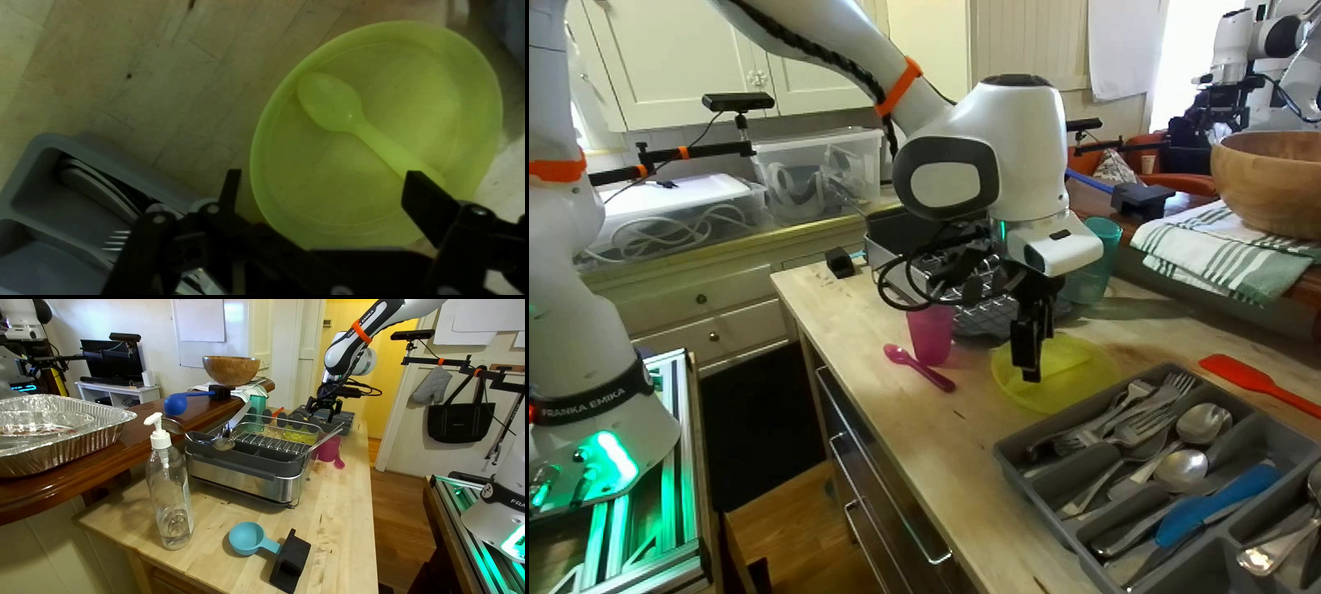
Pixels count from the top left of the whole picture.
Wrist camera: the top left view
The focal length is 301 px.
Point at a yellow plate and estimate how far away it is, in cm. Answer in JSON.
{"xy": [430, 90], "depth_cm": 22.2}
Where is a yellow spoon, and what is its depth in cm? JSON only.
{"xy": [365, 129], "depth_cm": 22.9}
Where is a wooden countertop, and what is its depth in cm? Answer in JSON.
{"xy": [184, 82], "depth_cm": 19.8}
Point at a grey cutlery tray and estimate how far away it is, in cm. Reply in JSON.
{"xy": [127, 168], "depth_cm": 17.8}
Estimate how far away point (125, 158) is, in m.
0.197
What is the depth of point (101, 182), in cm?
20.1
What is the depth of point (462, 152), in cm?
24.7
